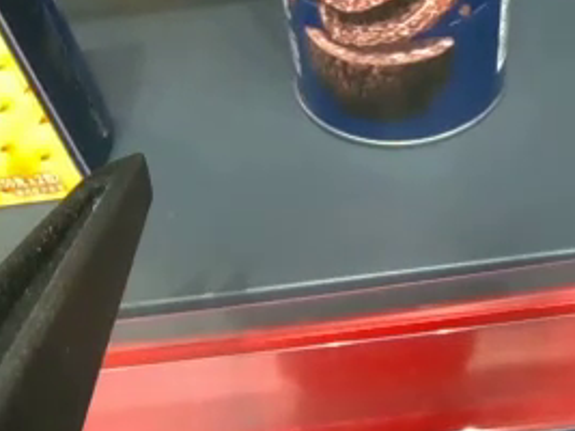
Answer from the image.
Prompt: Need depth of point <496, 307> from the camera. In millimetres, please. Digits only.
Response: 169

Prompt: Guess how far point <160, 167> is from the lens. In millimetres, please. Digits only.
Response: 217

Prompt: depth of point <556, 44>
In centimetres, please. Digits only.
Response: 22.4

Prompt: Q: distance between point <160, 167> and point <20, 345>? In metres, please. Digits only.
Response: 0.133

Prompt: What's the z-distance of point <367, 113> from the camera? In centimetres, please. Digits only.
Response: 20.0

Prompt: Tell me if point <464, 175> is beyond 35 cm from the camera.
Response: nope

